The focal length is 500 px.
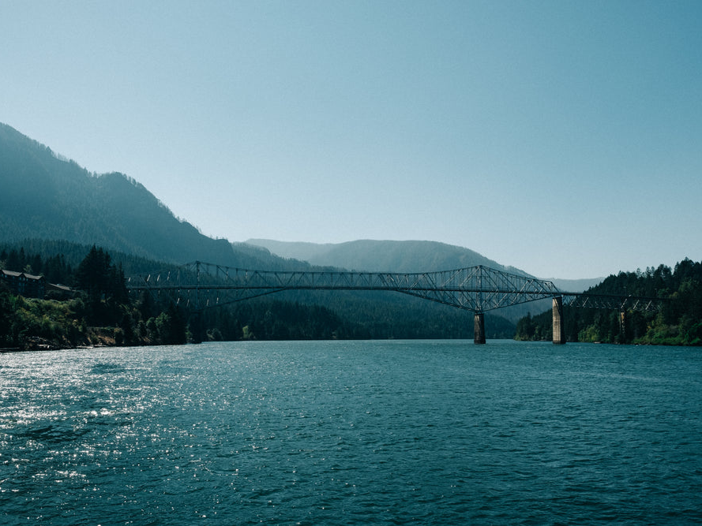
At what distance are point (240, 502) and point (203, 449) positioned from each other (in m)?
7.18

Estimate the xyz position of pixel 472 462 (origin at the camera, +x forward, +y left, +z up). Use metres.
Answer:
(20.85, -5.01, -8.26)

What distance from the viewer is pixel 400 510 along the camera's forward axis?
15.5 metres

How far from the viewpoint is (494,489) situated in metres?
17.5

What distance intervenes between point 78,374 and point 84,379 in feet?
15.2

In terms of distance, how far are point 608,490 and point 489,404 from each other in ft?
60.7

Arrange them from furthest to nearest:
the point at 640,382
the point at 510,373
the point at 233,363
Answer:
the point at 233,363
the point at 510,373
the point at 640,382

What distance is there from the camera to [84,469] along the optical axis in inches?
751

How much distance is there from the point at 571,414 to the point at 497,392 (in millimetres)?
10704

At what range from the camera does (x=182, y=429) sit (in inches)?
1036

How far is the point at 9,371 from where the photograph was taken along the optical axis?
51.0 meters

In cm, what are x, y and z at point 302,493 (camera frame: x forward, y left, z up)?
(1679, 165, -774)

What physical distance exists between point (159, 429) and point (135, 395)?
14.1m

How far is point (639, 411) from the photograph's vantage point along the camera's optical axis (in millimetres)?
34166

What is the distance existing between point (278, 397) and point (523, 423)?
17998 mm

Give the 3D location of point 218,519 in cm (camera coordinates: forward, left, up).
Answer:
(1444, 384, -743)

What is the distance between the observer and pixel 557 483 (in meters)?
18.4

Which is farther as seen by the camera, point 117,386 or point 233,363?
point 233,363

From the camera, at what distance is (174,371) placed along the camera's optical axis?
59235 mm

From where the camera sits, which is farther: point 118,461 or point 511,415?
point 511,415

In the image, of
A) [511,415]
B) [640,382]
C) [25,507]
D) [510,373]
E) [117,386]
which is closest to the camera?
[25,507]

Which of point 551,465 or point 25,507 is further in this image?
point 551,465

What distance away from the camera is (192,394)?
39553 millimetres
